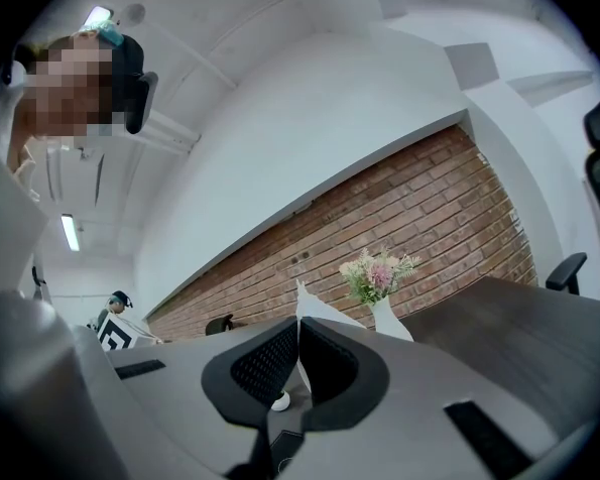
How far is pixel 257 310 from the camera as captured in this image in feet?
2.950

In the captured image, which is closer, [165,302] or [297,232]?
[297,232]

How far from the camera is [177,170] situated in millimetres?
1440

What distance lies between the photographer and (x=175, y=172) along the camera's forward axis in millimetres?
1468

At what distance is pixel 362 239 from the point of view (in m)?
0.666

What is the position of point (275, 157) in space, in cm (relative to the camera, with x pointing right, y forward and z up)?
(-13.1, 76.2, 44.4)

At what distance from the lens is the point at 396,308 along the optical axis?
565 millimetres

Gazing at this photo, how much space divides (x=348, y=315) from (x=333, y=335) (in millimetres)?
684

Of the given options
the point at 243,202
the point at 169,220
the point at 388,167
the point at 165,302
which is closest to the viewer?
the point at 388,167

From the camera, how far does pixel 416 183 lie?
1.864 feet

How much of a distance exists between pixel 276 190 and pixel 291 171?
117 mm

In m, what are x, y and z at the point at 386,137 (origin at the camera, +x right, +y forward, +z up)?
(0.360, 0.517, 0.428)

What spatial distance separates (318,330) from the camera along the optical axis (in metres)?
0.088

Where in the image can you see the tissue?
(310, 306)

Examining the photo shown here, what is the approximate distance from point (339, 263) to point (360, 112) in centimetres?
73.4

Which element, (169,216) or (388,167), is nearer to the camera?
(388,167)

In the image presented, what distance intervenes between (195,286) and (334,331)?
161.1cm

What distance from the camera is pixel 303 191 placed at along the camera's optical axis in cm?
67.2
